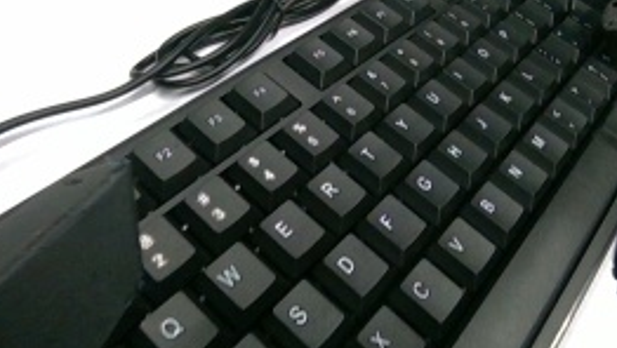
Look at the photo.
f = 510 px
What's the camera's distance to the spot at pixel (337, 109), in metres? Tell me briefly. The z-distance from the camera to the spot at pixel (337, 109) is 0.168 metres.
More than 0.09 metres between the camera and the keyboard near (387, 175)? yes
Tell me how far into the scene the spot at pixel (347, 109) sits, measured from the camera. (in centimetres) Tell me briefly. In this image, the depth of the spot at pixel (347, 109) is roughly 16.8 centimetres.
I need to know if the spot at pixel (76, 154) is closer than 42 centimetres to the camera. yes
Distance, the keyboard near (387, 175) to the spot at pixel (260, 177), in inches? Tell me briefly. distance from the keyboard near (387, 175) to the spot at pixel (260, 177) is roughly 1.5 inches
